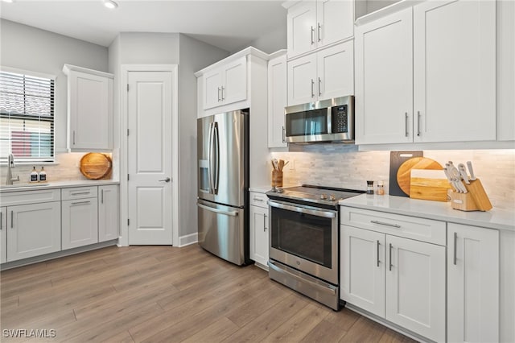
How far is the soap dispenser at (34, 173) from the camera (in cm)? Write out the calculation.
Opposite edges: (34, 166), (34, 181)
Real size across the view ≈ 20.6 cm
Apparent size = 181 - 166 = 15 px
Focal length ≈ 250 px
Distance = focal length * real size / apparent size = 250 * 20.6 / 15 = 343.3 cm
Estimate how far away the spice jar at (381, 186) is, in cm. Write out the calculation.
Opposite edges: (380, 180), (380, 195)
Real size across the view ≈ 14.3 cm
Apparent size = 195 - 180 = 15 px
Distance = focal length * real size / apparent size = 250 * 14.3 / 15 = 238.3 cm
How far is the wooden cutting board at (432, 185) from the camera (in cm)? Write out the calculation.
Opposite edges: (410, 186), (451, 186)
Real size across the view ≈ 34.1 cm
Apparent size = 451 - 410 = 41 px
Distance = focal length * real size / apparent size = 250 * 34.1 / 41 = 207.9 cm
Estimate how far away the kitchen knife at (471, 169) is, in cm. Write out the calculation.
Opposite edges: (469, 160), (473, 180)
Real size across the view ≈ 13.9 cm
Apparent size = sqrt((473 - 469)^2 + (180 - 160)^2) = 20 px
Distance = focal length * real size / apparent size = 250 * 13.9 / 20 = 173.8 cm
